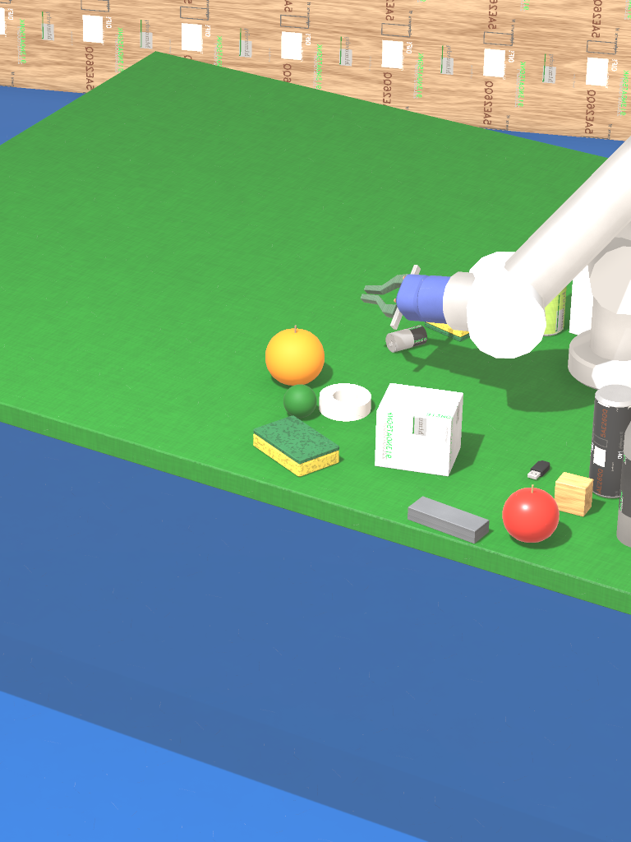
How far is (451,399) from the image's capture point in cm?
364.4

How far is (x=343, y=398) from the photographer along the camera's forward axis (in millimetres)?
3793

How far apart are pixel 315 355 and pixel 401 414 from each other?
23.0 centimetres

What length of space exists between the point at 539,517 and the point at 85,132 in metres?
1.353

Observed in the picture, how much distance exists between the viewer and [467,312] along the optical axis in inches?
144.86

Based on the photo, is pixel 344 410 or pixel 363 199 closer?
pixel 344 410

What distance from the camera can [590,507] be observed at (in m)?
3.574

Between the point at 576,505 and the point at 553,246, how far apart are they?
0.342 meters

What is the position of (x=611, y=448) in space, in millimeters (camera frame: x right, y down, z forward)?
(358, 33, 3560)

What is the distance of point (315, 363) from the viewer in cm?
380.1

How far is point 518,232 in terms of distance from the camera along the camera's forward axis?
4253mm

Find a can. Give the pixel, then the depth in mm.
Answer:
(609, 438), 3554 mm

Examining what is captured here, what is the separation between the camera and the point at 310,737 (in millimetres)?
4341

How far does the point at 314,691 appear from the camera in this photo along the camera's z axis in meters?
4.444

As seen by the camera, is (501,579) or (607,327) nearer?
(607,327)

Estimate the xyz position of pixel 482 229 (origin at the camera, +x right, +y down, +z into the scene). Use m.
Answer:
(0.242, -0.276, 4.258)

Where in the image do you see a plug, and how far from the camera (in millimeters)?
[539,469], 3637 millimeters

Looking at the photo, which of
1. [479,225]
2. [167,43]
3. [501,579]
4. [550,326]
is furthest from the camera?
[167,43]

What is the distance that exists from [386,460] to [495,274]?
27.2 cm
